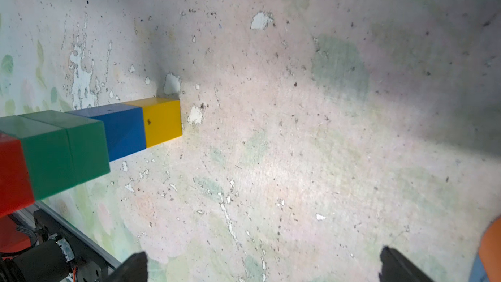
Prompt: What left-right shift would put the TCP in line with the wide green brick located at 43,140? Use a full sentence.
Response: Compared with the fingertips, the wide green brick located at 43,140 sits off to the side by 110 millimetres to the left.

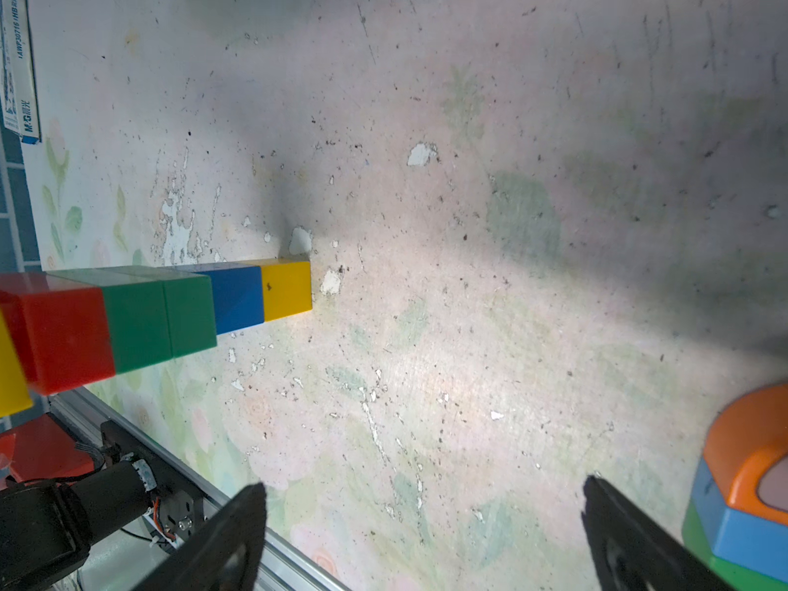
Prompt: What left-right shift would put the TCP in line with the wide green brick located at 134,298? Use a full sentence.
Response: Compared with the fingertips, the wide green brick located at 134,298 sits off to the side by 110 millimetres to the left.

